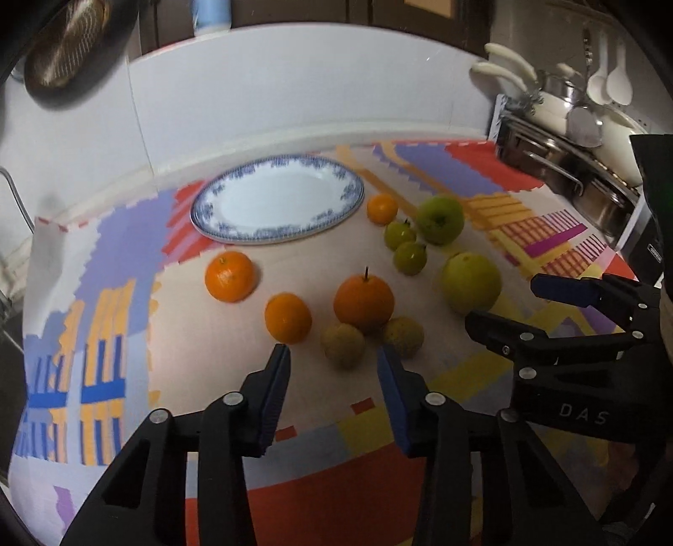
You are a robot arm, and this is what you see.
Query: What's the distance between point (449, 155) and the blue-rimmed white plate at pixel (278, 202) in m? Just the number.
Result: 0.369
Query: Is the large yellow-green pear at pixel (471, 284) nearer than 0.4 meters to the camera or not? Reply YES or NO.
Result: YES.
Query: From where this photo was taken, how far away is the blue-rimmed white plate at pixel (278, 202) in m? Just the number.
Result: 0.299
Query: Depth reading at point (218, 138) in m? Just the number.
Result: 0.331
